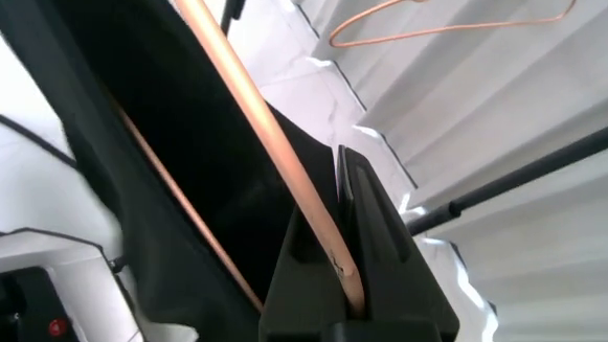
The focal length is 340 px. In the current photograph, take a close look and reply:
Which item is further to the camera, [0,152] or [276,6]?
[276,6]

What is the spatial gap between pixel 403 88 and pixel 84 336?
1204mm

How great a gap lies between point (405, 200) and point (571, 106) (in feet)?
2.312

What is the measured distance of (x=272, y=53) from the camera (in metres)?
1.504

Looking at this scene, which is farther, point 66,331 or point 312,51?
point 312,51

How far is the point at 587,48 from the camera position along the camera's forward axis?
30.64 inches

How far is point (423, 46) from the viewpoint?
1147mm

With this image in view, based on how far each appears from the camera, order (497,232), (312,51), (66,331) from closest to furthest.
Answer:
(66,331) → (497,232) → (312,51)

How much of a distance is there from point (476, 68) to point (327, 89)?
0.658 m

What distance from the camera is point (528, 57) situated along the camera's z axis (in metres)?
0.897

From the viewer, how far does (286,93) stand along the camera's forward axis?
144.4cm

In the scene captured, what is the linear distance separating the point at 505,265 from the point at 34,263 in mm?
1381

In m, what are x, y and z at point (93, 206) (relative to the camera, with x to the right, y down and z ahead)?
(-0.618, 0.104, 0.996)

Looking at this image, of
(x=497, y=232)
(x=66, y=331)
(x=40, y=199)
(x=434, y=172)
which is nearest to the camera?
(x=66, y=331)

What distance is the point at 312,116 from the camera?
4.734 ft

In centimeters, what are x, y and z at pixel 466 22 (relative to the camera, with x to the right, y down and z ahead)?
(48.5, -44.5, 99.8)

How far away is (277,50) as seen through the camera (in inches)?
59.94

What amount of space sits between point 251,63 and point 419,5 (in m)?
0.697

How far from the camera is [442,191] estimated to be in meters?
1.247

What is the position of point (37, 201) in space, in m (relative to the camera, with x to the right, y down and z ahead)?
(-0.745, 0.085, 0.945)

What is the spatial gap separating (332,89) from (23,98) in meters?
1.124

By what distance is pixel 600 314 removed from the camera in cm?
96.7

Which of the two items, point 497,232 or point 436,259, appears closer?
point 497,232
